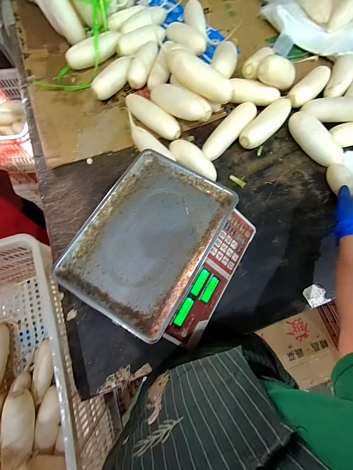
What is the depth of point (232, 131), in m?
0.576
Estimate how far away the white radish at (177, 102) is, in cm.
56.0
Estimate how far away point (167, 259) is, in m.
0.423
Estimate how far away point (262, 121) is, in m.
0.562
